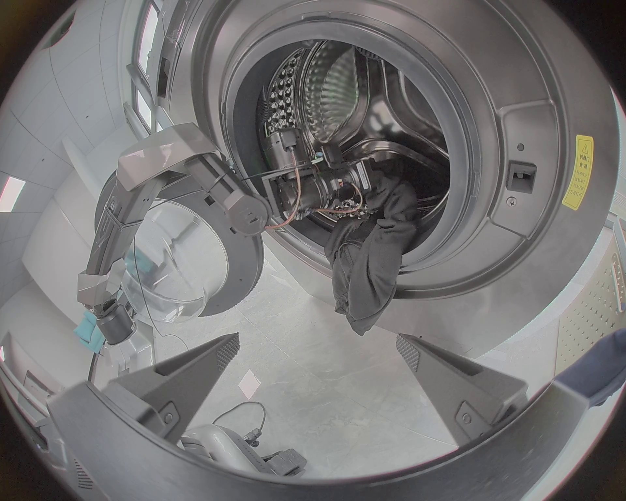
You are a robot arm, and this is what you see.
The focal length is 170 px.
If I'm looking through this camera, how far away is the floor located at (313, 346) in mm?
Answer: 520 mm
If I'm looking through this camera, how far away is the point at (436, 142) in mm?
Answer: 280 mm
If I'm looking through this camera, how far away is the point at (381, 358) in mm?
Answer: 405 mm
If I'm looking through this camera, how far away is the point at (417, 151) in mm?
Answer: 323 mm
